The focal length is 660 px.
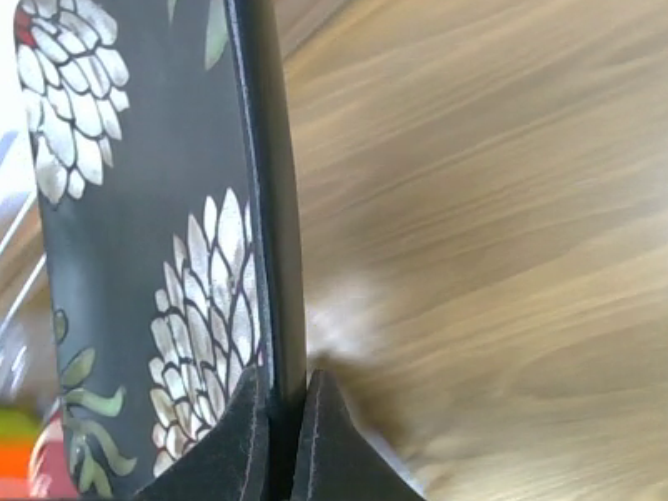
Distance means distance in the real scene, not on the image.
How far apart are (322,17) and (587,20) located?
0.15 metres

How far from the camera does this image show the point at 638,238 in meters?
0.32

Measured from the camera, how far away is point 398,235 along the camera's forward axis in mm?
376

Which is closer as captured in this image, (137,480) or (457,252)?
(137,480)

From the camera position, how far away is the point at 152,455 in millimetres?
226

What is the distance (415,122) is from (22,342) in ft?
0.90

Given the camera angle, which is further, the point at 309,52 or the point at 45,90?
the point at 309,52

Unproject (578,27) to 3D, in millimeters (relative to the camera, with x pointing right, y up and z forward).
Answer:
(122, 111, 337)

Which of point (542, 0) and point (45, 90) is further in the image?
point (542, 0)

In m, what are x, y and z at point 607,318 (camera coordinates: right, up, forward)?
(0.135, -0.034, 0.324)

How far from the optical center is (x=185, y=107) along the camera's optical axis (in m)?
0.17

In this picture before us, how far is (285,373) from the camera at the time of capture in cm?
11.8

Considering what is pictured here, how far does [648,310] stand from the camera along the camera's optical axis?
0.32 metres

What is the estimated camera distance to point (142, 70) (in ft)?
0.62

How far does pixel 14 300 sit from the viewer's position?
1.501ft

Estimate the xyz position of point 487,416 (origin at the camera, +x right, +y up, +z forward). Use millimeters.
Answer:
(82, -90, 348)

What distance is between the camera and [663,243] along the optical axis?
0.31m

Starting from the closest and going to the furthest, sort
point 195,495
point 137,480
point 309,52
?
point 195,495
point 137,480
point 309,52

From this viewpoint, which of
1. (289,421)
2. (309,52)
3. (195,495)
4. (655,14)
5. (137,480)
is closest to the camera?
(195,495)

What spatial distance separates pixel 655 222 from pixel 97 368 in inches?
10.31

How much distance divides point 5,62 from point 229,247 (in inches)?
13.77

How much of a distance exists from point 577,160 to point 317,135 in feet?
0.50

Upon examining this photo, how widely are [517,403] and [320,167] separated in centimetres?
17.8
